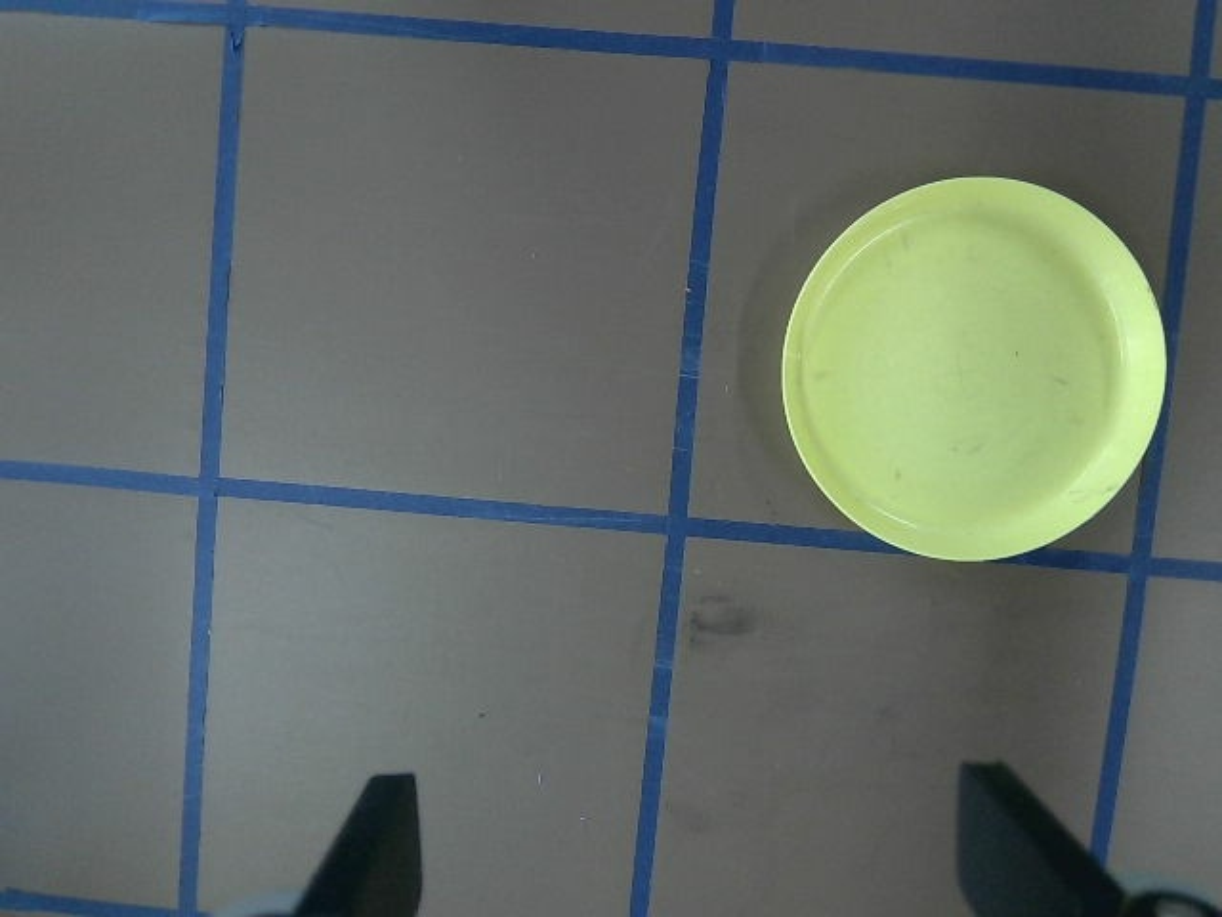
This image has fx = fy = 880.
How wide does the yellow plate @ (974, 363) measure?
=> Somewhere near 185 millimeters.
